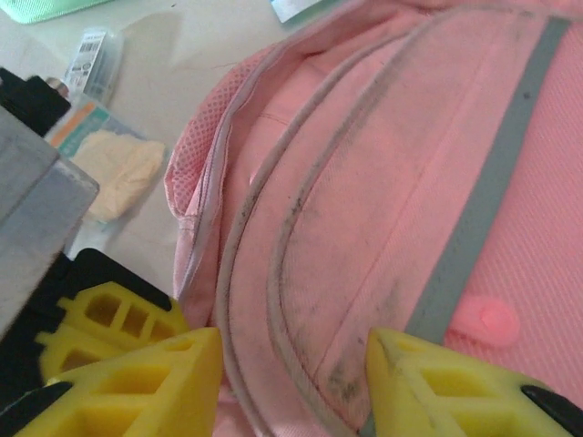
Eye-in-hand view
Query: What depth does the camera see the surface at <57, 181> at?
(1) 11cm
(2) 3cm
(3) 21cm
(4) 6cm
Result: (4) 6cm
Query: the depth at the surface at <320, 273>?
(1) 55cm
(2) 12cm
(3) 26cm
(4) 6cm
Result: (2) 12cm
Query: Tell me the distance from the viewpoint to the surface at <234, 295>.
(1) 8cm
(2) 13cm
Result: (2) 13cm
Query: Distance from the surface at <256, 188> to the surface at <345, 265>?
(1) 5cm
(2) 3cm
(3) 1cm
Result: (1) 5cm
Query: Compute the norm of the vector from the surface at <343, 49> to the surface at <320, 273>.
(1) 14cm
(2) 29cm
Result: (1) 14cm
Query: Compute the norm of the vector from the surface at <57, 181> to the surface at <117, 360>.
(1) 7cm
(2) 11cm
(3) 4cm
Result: (3) 4cm
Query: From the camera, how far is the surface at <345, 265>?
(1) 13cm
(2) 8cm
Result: (1) 13cm
